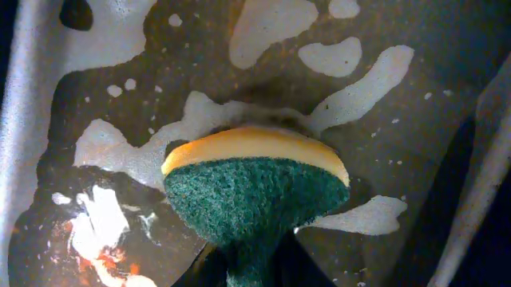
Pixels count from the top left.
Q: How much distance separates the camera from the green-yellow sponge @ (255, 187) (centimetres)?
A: 7.5cm
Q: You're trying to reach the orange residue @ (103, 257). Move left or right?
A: Left
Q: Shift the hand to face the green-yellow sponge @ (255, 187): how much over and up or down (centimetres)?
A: Right: 0.1cm / up: 2.8cm
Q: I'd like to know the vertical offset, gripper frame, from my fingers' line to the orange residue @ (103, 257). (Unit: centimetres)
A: Down: 1.8cm
